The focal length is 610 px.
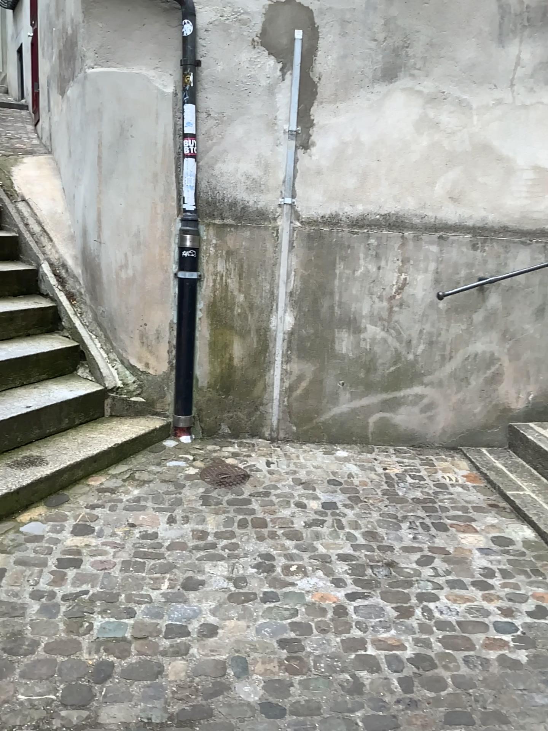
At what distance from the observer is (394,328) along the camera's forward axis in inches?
143

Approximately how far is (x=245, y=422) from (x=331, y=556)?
1.24m

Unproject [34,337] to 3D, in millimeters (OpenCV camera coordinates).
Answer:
(-1438, -124, 3674)

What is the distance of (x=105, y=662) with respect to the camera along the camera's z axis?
196 cm

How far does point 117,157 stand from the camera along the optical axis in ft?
11.4

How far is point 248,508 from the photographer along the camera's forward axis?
290 centimetres

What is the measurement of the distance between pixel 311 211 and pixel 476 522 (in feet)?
6.22

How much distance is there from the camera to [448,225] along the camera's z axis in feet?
11.7

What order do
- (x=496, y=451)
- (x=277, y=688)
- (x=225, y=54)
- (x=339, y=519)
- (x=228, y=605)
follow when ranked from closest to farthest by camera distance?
1. (x=277, y=688)
2. (x=228, y=605)
3. (x=339, y=519)
4. (x=225, y=54)
5. (x=496, y=451)

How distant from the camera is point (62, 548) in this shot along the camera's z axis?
8.11 feet

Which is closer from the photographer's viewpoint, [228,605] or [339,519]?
[228,605]

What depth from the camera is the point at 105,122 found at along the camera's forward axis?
3455mm

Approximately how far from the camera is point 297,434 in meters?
3.68

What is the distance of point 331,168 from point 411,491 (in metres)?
1.85

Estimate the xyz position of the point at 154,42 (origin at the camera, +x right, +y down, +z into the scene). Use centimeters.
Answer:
(-65, -172, 333)

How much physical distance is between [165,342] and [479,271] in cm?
190

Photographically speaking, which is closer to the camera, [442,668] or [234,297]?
[442,668]

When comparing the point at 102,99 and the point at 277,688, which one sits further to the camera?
the point at 102,99

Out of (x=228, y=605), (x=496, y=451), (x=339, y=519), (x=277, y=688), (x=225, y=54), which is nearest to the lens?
(x=277, y=688)

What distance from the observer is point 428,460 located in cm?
356

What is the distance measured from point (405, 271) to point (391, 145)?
0.72 meters

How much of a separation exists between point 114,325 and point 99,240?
1.68 ft

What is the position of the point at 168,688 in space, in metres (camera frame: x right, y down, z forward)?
(-0.32, 1.02, 1.89)
